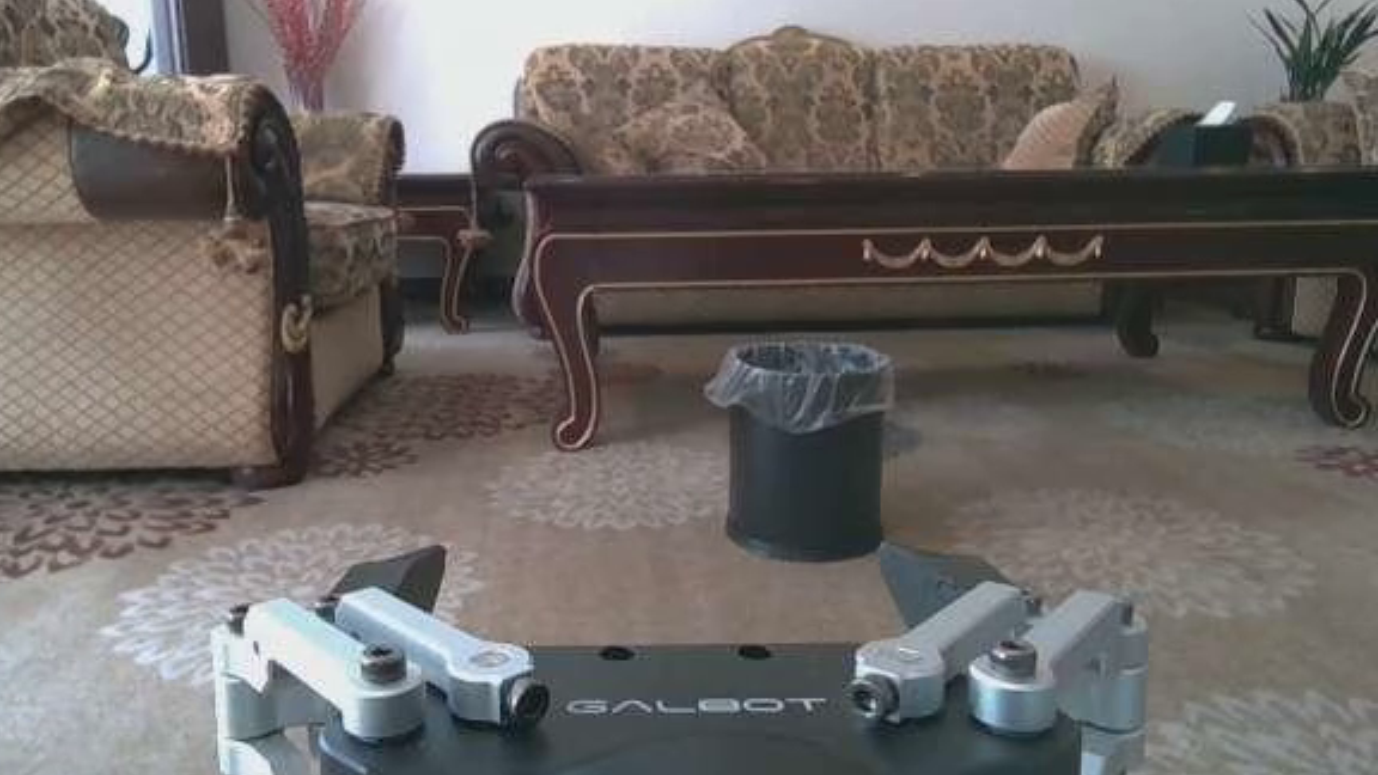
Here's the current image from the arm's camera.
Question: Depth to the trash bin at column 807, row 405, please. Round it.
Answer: ~121 centimetres

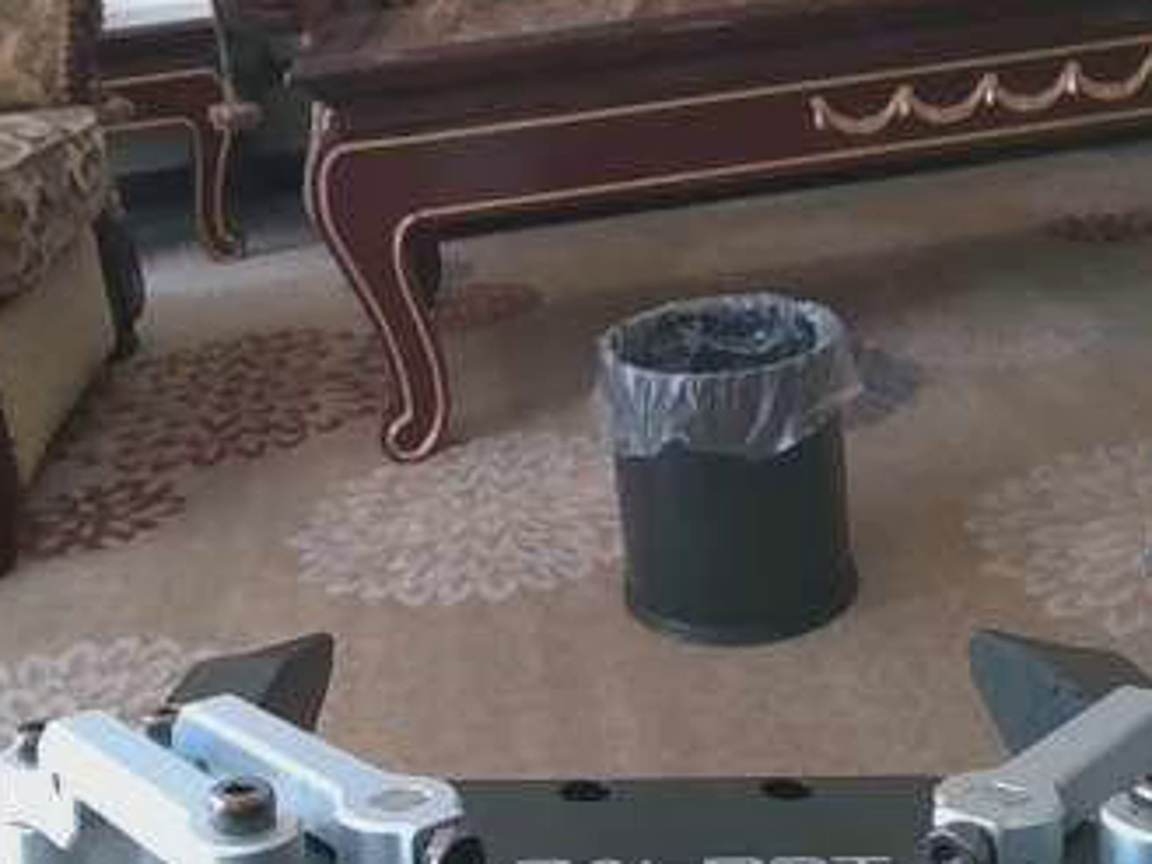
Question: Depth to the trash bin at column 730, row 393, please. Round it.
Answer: ~117 centimetres

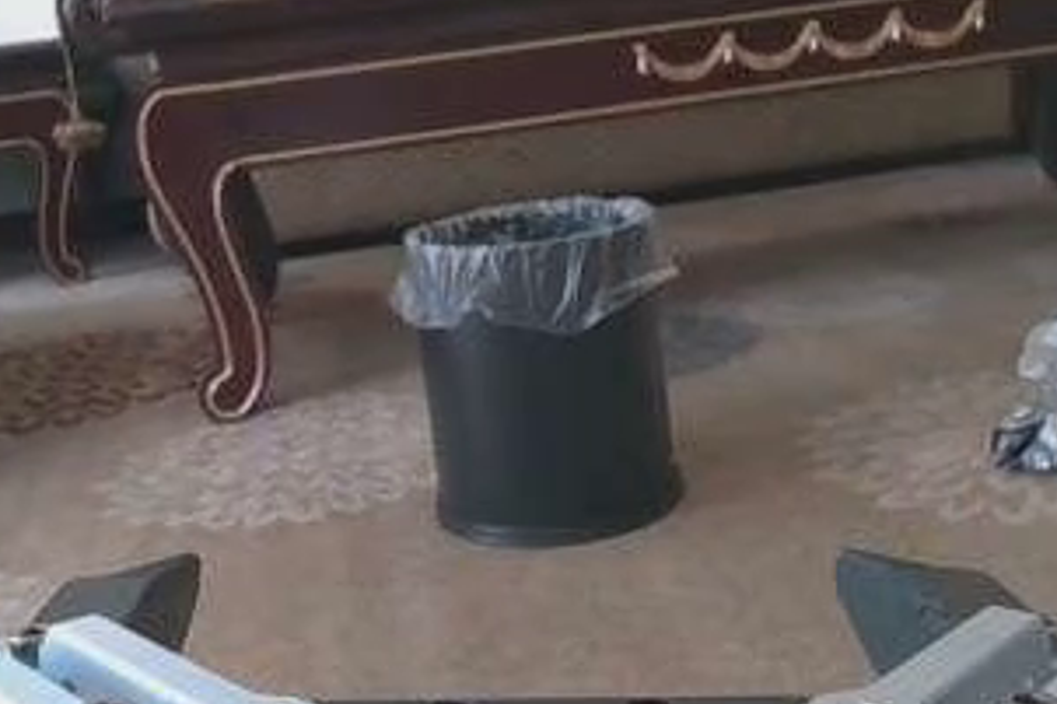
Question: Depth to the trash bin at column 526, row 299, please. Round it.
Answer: ~112 centimetres

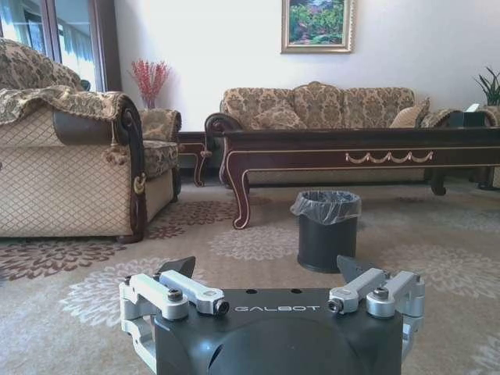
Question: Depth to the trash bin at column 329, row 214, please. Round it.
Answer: ~104 centimetres

